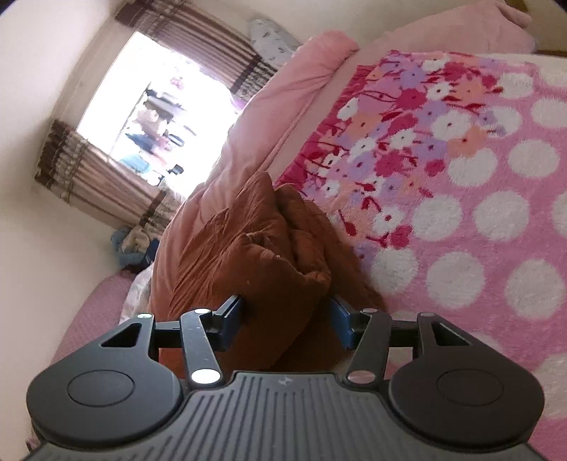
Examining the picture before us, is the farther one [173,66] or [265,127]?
[173,66]

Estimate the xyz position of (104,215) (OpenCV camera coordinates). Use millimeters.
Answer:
(-2010, -247, 2457)

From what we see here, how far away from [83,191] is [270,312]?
3073 mm

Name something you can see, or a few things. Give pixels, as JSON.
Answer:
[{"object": "bright curtained window", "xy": [156, 117]}]

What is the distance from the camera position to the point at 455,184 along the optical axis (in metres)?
0.175

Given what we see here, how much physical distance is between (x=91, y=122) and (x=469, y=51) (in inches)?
129.48

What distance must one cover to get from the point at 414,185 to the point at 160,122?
316.8 cm

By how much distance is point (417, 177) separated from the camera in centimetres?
21.7

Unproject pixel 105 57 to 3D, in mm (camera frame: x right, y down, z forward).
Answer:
(-1867, -1885, 1792)

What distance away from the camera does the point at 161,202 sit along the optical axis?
2.333 m

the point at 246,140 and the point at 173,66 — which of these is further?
the point at 173,66

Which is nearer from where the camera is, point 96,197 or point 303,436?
point 303,436

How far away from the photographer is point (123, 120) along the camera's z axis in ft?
8.326

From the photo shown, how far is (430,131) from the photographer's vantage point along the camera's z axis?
0.742ft

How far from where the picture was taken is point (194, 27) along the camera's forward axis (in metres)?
1.783

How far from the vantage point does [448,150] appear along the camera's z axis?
0.638 feet

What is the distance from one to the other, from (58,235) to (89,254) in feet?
1.411

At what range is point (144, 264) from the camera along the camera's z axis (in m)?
2.366
